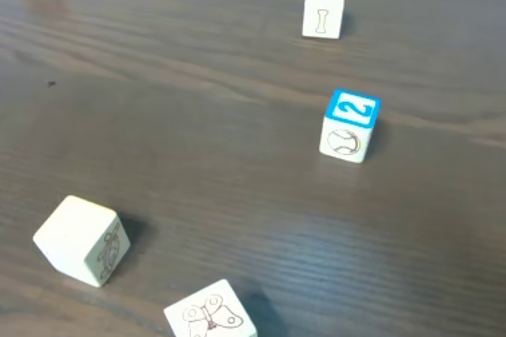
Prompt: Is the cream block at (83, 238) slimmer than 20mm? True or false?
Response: False.

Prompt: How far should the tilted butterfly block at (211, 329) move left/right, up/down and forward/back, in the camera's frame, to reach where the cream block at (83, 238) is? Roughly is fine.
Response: 63mm to the left / 37mm up / 20mm forward.

